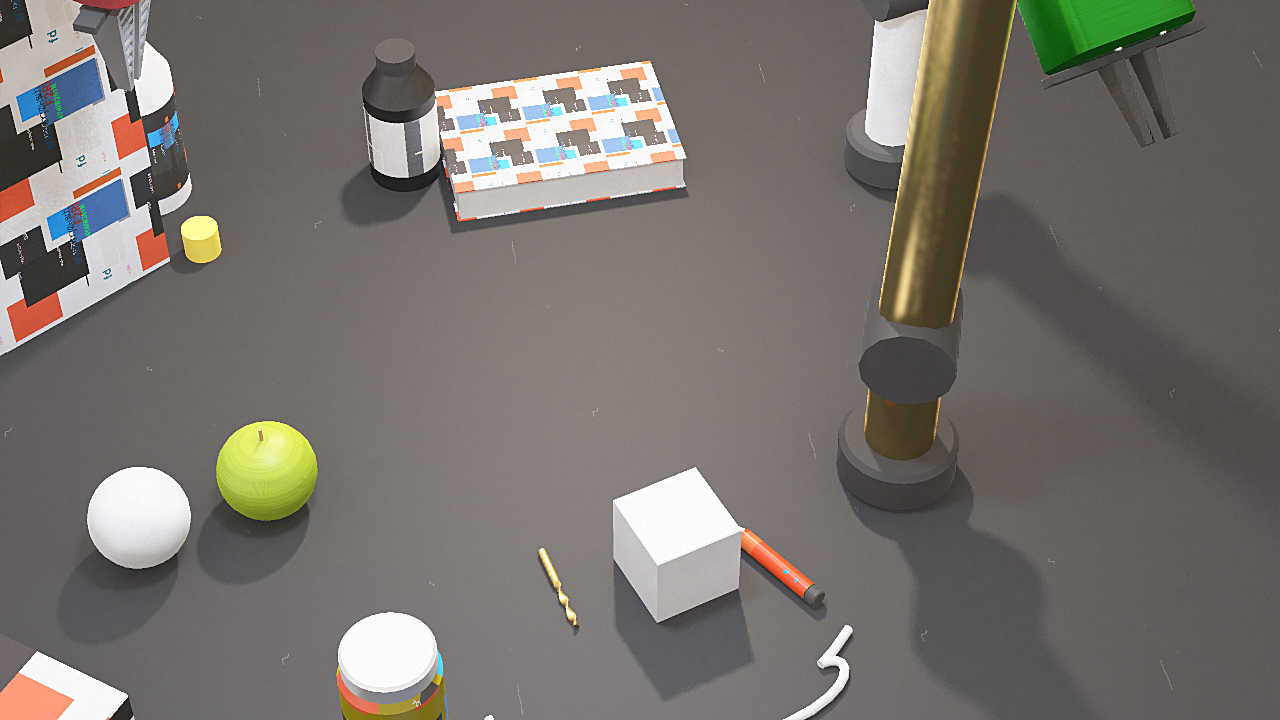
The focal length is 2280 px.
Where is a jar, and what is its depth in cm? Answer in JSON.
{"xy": [391, 671], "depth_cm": 127.2}
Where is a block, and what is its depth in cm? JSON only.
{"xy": [676, 544], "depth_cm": 145.1}
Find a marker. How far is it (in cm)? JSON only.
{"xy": [781, 568], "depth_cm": 150.0}
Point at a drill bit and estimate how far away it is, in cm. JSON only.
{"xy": [557, 585], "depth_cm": 150.0}
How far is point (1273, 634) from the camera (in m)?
1.478
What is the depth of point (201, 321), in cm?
167.6
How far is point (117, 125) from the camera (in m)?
1.607
